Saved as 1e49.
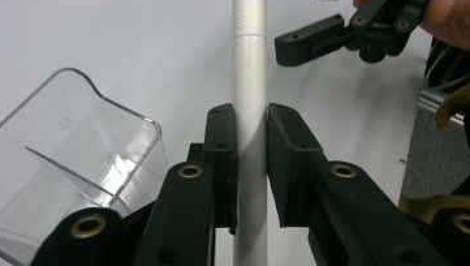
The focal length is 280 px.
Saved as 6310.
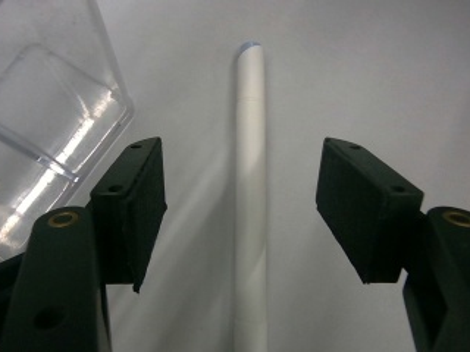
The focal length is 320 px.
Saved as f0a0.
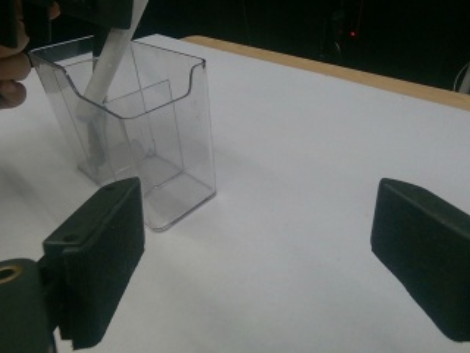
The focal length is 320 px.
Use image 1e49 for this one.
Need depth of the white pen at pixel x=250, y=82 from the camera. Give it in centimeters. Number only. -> 9.4
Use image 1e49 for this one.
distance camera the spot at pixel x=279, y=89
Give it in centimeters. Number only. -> 28.5
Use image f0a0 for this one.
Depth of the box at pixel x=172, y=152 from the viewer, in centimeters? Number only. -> 19.2
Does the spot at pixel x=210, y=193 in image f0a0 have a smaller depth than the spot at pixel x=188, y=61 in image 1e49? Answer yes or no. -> yes
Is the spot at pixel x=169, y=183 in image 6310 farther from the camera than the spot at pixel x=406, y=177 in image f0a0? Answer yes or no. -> no
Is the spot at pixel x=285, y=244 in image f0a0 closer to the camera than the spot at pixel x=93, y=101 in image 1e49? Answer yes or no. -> no
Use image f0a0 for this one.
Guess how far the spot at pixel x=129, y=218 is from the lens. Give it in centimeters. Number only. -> 7.3
